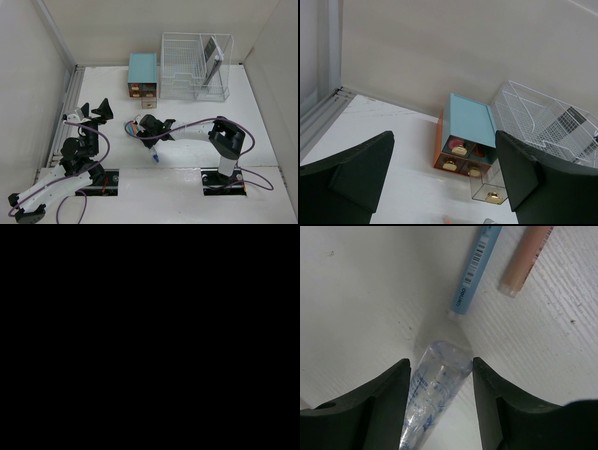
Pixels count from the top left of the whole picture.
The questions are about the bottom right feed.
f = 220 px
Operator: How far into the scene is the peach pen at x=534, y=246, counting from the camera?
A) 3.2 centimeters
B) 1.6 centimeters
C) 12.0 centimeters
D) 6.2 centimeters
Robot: C) 12.0 centimeters
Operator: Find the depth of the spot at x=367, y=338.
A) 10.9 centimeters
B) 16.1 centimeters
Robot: B) 16.1 centimeters
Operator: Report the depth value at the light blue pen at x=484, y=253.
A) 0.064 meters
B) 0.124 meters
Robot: B) 0.124 meters
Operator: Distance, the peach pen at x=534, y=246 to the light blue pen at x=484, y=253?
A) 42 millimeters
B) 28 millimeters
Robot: B) 28 millimeters
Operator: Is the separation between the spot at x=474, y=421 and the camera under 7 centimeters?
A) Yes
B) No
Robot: B) No
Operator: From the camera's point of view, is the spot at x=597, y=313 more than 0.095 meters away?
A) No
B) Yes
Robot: B) Yes
